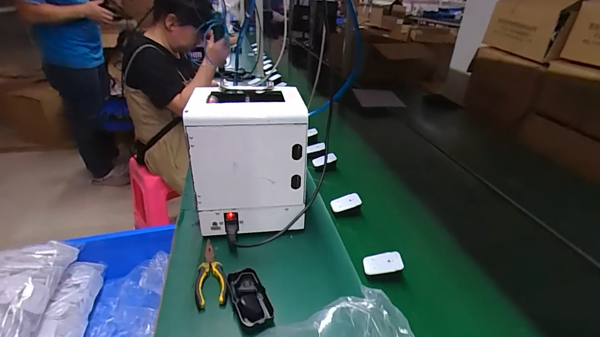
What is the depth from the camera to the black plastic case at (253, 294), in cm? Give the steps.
Opposite edges: (238, 271), (261, 324)
Physical size parallel to the image plane ~ 9.5 cm
Apparent size = sqrt((261 - 238)**2 + (324 - 271)**2) = 58 px
Focal length ~ 320 px
Depth = focal length * physical size / apparent size = 320 * 9.5 / 58 = 52.4 cm
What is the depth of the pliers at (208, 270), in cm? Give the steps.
Opposite edges: (209, 239), (200, 310)
Physical size parallel to the image plane ~ 13.0 cm
Apparent size = sqrt((209 - 200)**2 + (310 - 239)**2) = 72 px
Depth = focal length * physical size / apparent size = 320 * 13.0 / 72 = 57.8 cm
